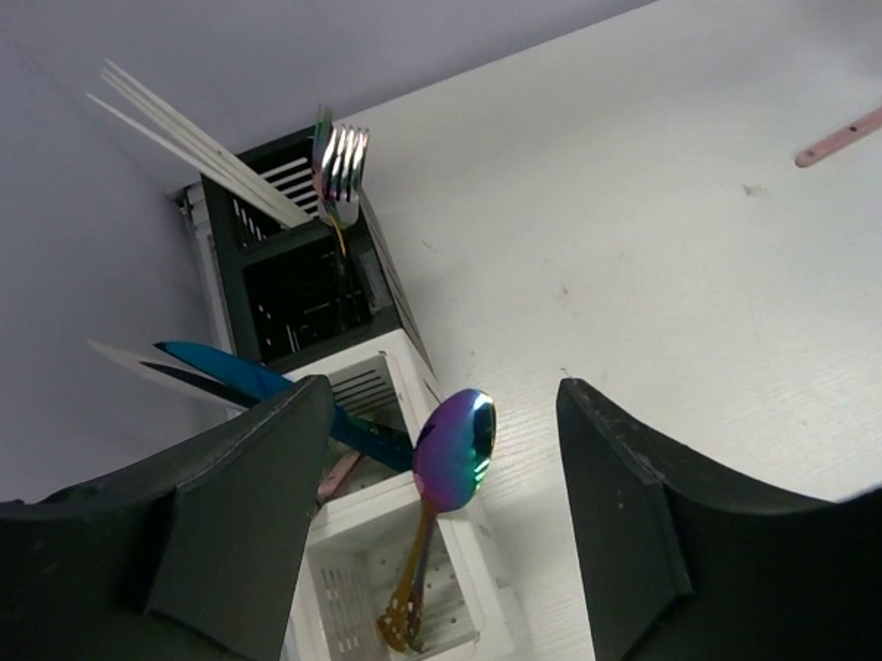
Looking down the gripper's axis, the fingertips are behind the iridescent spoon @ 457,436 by 6 centimeters.
